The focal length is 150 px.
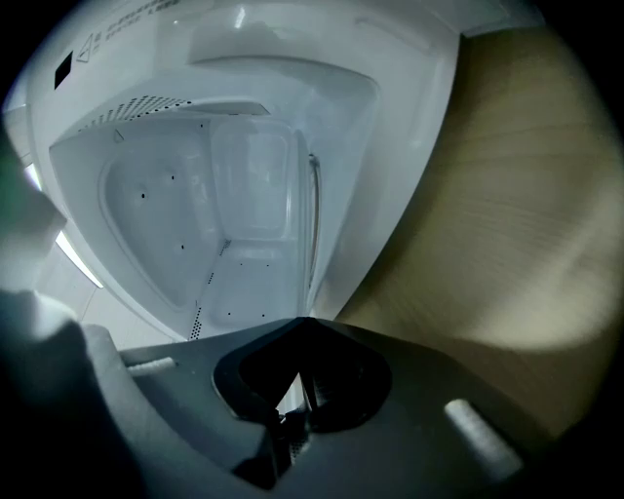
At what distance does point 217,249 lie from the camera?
13.54 inches

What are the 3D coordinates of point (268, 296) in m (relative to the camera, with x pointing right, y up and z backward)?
(-0.089, -0.109, -0.311)

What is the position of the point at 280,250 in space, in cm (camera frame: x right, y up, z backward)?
(-7.9, -0.9, -40.5)

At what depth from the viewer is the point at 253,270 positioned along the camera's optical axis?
346mm

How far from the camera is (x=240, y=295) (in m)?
0.290

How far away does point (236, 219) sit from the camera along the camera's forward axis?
36.2 cm

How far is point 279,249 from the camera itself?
40.7cm

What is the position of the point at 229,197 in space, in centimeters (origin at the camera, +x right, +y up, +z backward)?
(-19.3, 12.3, -32.3)

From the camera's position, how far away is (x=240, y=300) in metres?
0.282

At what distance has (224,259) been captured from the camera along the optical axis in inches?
13.42

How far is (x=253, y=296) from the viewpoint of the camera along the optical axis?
11.78 inches

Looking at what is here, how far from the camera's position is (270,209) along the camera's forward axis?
1.203 ft

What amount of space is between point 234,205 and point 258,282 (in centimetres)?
20.0

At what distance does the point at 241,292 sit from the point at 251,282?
0.035 metres
